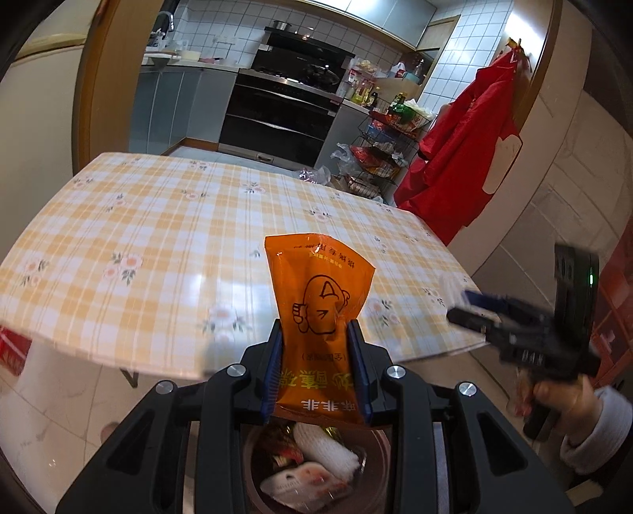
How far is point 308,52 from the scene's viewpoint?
1.678 m

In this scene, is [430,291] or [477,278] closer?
[430,291]

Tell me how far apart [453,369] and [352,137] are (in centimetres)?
191.4

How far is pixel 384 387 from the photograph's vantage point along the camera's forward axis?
0.244ft

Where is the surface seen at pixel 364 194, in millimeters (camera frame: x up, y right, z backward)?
(482, 358, -1668)

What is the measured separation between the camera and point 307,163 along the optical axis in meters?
2.119

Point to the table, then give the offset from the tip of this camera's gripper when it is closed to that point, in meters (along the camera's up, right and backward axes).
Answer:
[158, 236], offset (0.079, -0.267, -0.223)

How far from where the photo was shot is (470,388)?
0.063 meters

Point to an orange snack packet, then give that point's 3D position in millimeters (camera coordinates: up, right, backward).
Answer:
(321, 312), at (-23, 3, -111)

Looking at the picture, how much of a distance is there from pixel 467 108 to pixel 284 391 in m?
1.056

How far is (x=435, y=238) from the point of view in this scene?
834 mm

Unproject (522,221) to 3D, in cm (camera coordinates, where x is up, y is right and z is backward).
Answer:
(20.6, 104.2, -87.6)

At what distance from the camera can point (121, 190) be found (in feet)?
1.296

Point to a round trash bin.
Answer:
(316,473)

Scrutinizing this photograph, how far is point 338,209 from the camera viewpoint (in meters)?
0.672

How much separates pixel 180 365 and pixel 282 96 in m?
2.043

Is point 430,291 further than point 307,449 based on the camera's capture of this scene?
Yes

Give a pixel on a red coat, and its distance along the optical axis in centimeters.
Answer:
(463, 158), 71.8 centimeters

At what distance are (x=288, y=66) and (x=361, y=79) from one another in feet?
2.435

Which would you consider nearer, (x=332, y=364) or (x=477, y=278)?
(x=332, y=364)

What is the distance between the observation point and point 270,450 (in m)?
0.292
